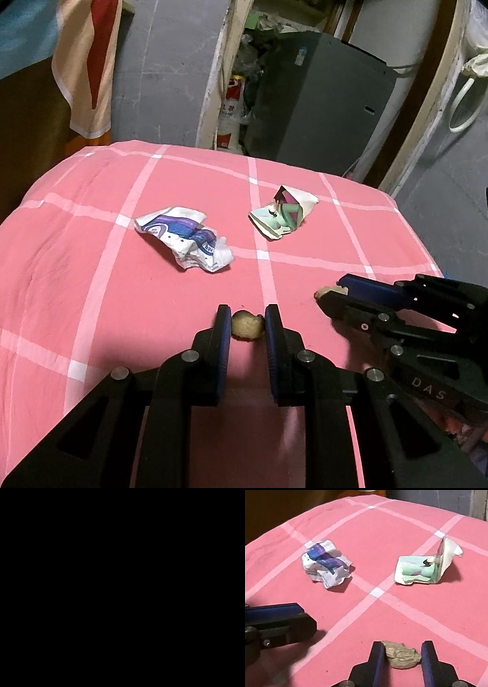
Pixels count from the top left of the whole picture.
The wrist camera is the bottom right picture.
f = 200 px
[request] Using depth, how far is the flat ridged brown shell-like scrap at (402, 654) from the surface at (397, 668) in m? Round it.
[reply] approx. 0.01 m
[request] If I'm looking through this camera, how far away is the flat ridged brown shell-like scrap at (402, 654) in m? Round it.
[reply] approx. 0.12 m
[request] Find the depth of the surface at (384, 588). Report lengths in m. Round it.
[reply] approx. 0.17 m
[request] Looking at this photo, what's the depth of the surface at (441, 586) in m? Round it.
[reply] approx. 0.16 m
